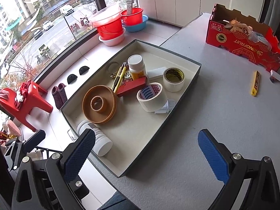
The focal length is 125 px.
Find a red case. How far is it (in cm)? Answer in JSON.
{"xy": [131, 85], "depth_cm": 25.4}
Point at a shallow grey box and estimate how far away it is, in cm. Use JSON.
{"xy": [145, 130], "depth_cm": 23.0}
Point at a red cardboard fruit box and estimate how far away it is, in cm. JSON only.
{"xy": [243, 40], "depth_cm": 25.8}
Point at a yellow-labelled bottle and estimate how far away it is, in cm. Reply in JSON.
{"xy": [137, 67], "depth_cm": 24.6}
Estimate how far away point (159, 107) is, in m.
0.226
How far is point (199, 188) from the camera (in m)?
0.160
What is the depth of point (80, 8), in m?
1.045
